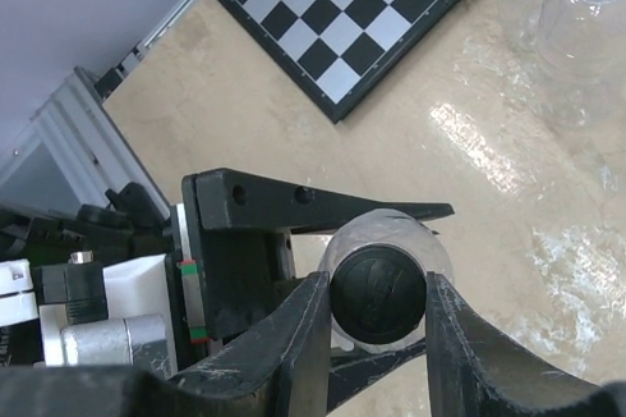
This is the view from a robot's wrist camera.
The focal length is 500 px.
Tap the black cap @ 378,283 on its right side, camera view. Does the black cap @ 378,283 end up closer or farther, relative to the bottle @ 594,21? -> Farther.
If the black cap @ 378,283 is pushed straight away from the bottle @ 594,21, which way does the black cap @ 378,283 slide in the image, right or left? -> Left.
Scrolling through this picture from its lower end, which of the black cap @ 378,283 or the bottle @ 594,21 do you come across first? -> The black cap.
